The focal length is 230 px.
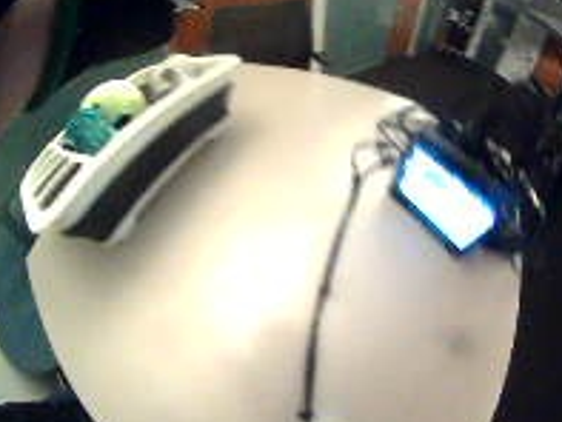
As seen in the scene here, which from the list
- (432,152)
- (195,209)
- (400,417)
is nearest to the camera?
(400,417)

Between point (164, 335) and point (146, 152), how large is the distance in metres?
0.218

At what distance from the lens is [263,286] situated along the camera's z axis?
0.237 m

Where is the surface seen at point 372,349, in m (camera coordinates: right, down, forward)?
(0.088, 0.133, 0.188)

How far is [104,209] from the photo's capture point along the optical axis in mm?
230

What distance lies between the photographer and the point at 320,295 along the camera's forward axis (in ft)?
0.739

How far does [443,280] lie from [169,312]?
1.035ft

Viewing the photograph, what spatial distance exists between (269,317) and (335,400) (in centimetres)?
10.5

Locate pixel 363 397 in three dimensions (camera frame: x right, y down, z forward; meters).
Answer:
(0.076, 0.172, 0.160)

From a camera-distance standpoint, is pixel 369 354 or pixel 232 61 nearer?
pixel 369 354

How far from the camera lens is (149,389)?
0.170 metres

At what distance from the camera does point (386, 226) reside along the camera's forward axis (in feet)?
0.895

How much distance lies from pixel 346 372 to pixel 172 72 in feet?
1.597

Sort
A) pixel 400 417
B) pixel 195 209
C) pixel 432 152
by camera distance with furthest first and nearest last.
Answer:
pixel 195 209
pixel 432 152
pixel 400 417

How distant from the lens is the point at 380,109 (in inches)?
17.75

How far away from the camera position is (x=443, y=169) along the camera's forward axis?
0.200 m

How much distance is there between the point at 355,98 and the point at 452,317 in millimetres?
478

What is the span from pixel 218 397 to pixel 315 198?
0.259m

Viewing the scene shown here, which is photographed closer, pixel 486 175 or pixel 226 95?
pixel 486 175

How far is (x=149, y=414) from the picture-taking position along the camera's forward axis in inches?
5.96

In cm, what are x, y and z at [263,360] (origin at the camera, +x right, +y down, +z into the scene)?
(-1.8, 14.1, 19.0)

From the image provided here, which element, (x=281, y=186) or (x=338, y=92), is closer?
(x=281, y=186)

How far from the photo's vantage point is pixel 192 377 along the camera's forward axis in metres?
0.180
